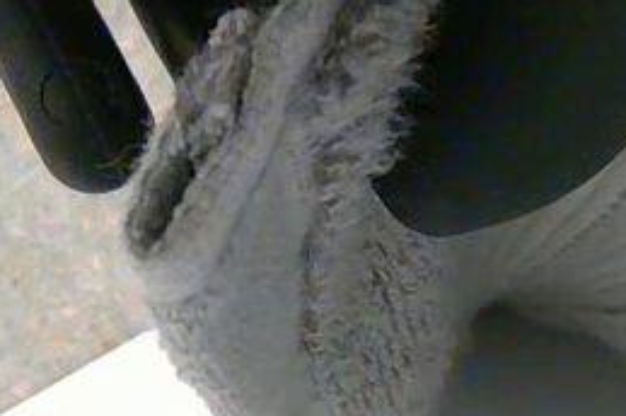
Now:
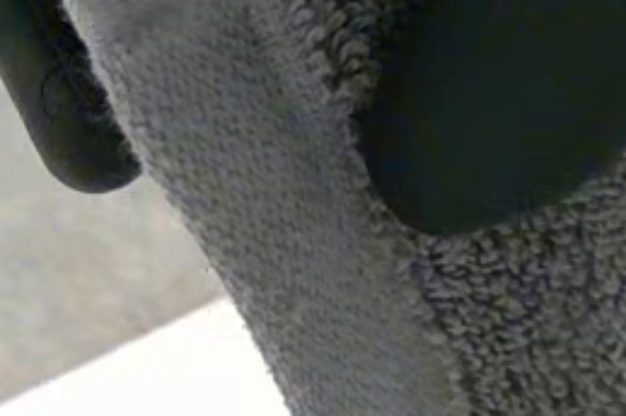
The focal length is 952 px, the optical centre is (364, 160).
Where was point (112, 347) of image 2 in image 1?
[77, 365]
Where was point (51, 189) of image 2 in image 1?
out of view
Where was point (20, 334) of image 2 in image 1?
out of view
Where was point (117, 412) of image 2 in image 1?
out of view
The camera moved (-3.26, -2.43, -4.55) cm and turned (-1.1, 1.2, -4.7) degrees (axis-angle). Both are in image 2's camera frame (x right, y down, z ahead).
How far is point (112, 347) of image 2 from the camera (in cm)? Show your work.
In image 1: (77, 365)
Lens distortion: small
With the camera's turn undone = (77, 365) rotated by (1.1, -1.2, 4.7) degrees = (41, 322)
Shift in x = 41 - 112 = -71 px
Pixels from centre = 41 - 364 = -323 px
Depth = (focal length * move right - pixels from centre * move ahead) / shift = (952 * (-3.26) - (-323) * (-4.55)) / (-71) = (-3103.52 - 1469.65) / (-71) = -4573.17 / (-71) = 64.4 cm
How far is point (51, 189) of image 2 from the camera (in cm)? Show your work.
In image 1: out of view, so can't triangulate
Depth by eye: about 61.6 cm
